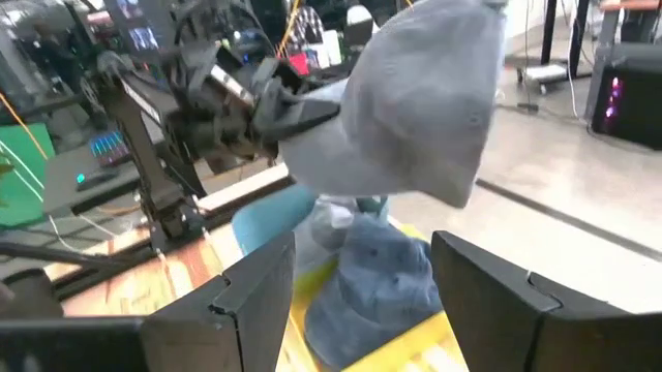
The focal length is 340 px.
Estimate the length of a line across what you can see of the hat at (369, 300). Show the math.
Real size ≈ 14.3 cm
Edges: (329, 280), (416, 324)
Size in the image = √((416 − 329)² + (324 − 280)²) = 97 px
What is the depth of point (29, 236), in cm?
276.7
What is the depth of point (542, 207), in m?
1.944
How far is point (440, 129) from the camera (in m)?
0.228
